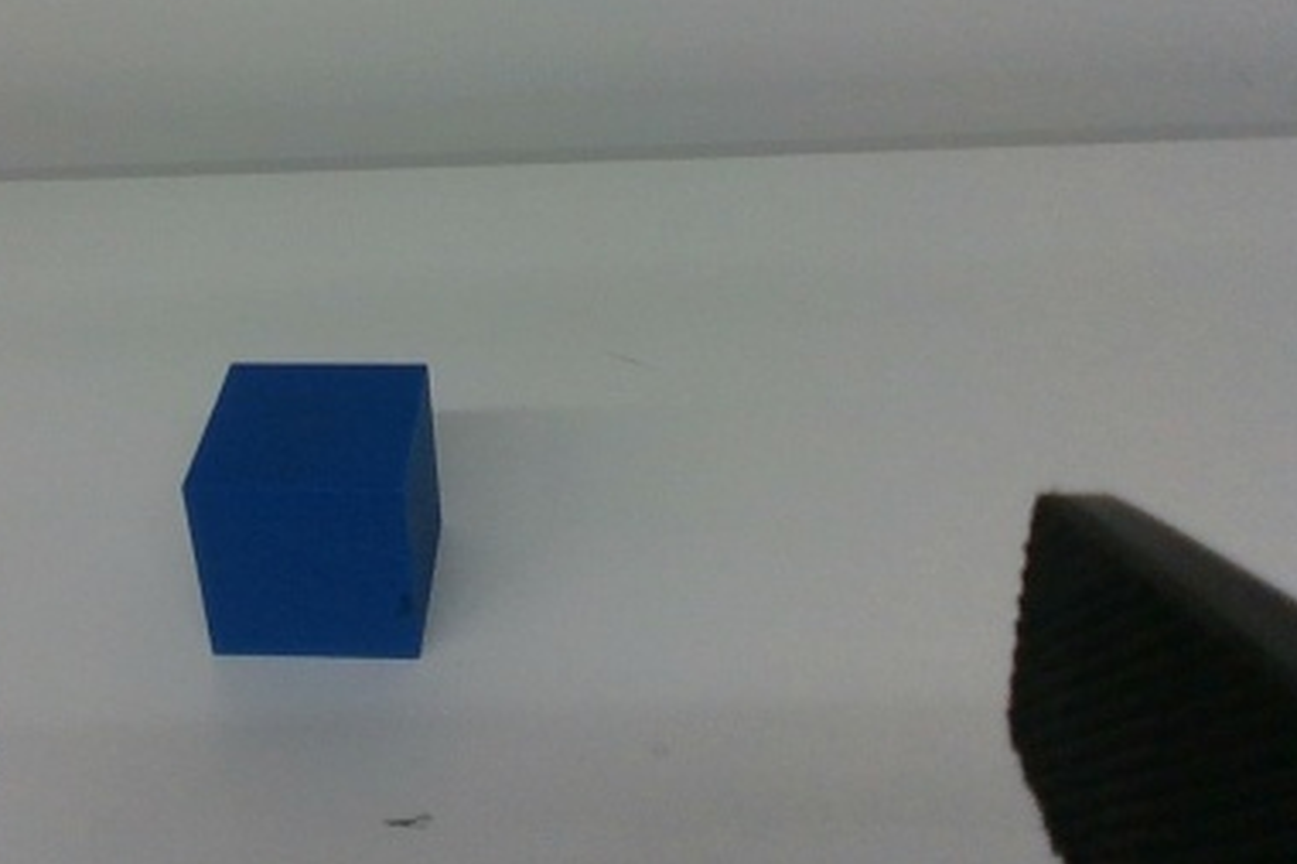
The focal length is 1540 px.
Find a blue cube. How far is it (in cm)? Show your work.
Position in the image: (312, 479)
Edge pixels: (309, 652), (315, 365)
Span in pixels = √((315 - 309)² + (652 - 365)²) = 287 px
True span ≈ 6.8 cm
Distance = focal length · true span / span in pixels = 1540 · 6.8 / 287 = 36.5 cm
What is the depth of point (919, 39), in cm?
63.3
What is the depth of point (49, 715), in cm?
34.8
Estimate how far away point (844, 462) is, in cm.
42.3
